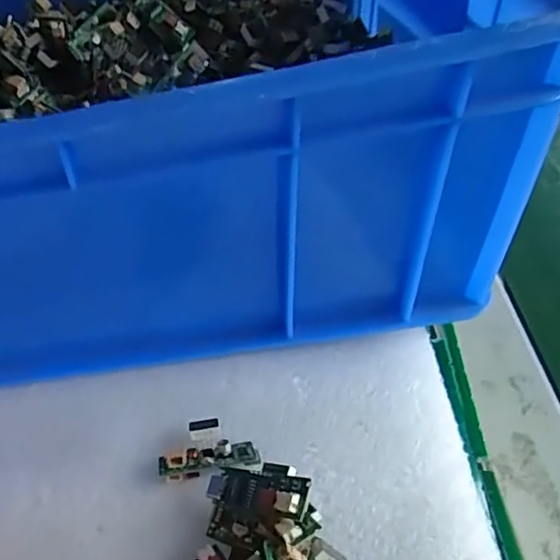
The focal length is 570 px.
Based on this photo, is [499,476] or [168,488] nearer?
[168,488]

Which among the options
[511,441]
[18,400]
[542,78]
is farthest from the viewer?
[511,441]

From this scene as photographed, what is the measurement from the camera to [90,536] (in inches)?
7.60

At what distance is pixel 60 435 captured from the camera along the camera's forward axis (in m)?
0.22

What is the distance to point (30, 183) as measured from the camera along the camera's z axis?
0.592 ft

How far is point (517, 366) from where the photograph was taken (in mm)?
299

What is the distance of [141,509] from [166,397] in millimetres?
51

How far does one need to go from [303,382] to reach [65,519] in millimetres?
113

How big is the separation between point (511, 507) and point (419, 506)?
0.06m

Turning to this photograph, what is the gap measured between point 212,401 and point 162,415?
0.02 meters

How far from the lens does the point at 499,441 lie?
266 mm

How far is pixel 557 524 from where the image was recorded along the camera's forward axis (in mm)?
242

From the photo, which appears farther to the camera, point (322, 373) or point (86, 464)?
point (322, 373)

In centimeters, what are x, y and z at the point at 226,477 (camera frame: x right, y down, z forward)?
(-2.1, 7.2, 20.0)

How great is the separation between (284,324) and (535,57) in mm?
126

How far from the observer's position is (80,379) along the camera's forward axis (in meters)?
0.24

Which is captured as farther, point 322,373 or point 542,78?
point 322,373

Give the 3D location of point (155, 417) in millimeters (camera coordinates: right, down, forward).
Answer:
(-54, 59, 230)

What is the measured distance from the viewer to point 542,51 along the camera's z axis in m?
0.19

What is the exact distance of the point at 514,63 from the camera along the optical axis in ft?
0.63

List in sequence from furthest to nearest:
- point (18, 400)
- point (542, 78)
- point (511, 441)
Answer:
point (511, 441) → point (18, 400) → point (542, 78)

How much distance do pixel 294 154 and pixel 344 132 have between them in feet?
0.06

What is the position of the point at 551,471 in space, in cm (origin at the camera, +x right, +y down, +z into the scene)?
(10.8, 8.2, 25.9)
